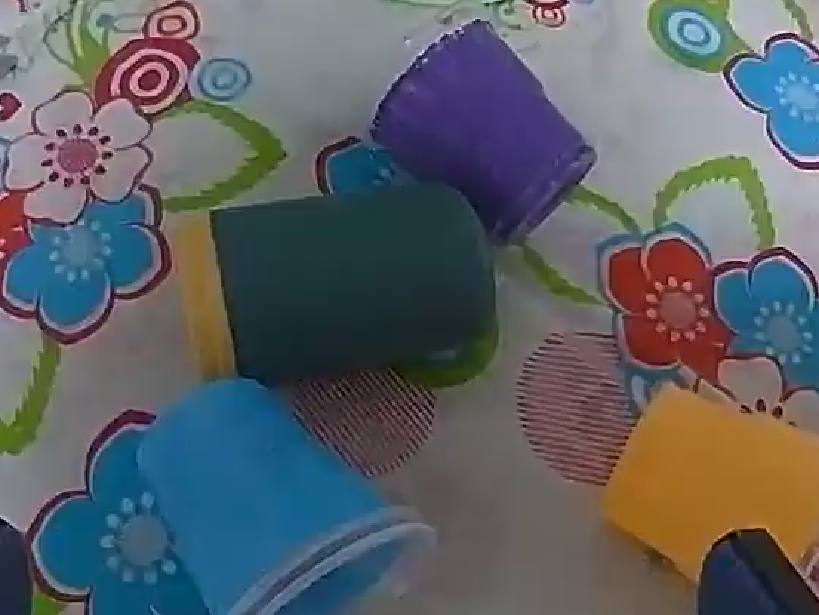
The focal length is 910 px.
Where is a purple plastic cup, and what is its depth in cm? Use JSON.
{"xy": [470, 120], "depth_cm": 35.0}
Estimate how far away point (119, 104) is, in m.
0.42
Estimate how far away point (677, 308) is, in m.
0.37
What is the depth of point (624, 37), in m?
0.45
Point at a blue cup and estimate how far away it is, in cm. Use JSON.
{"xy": [280, 535], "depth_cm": 25.1}
